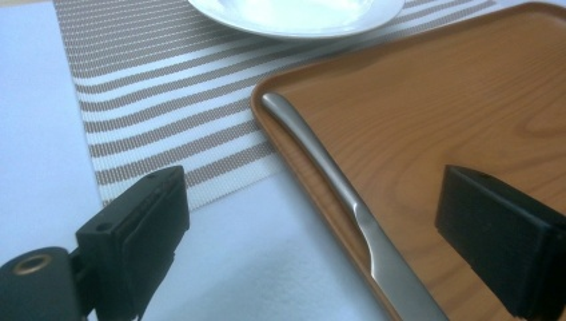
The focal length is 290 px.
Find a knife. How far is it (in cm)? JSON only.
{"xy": [409, 297], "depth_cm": 13.4}
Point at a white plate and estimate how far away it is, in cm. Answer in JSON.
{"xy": [291, 19], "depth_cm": 28.8}
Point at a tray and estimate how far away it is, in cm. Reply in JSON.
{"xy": [445, 96], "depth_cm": 22.9}
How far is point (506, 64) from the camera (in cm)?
26.2
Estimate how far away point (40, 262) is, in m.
0.057
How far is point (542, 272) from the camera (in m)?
0.061
